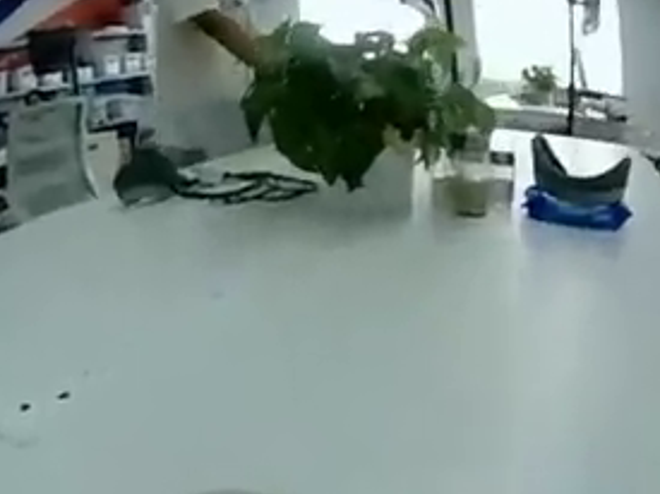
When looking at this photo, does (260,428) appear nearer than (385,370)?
Yes

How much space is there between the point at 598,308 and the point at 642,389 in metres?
0.14

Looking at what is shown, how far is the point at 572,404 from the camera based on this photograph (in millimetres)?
329

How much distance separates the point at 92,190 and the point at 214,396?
2263mm

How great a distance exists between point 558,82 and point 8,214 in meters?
4.11

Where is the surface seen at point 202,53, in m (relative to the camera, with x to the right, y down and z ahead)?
(-0.367, -0.607, 1.465)

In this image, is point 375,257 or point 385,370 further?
point 375,257

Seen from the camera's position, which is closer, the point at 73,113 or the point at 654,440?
the point at 654,440

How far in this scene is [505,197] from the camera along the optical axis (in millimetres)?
822

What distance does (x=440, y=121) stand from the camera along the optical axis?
2.418 feet

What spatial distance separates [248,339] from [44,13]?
6.13 meters

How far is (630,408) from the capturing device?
1.045 ft

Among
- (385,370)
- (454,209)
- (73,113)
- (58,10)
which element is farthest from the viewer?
(58,10)

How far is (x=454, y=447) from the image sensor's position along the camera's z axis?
296 mm

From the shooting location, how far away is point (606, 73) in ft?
15.25

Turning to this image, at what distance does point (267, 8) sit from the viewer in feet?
19.55

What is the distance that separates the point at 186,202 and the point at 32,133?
1.51m

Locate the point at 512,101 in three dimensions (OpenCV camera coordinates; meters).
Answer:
(1.542, -1.211, 3.924)

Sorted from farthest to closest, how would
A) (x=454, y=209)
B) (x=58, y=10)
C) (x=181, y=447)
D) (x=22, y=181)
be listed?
(x=58, y=10)
(x=22, y=181)
(x=454, y=209)
(x=181, y=447)

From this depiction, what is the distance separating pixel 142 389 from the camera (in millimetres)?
359

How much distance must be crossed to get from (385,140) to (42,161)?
6.164 ft

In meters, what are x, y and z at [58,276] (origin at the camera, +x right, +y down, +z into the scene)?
(-0.351, 0.033, 0.595)

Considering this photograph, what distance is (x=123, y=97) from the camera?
5.13 metres
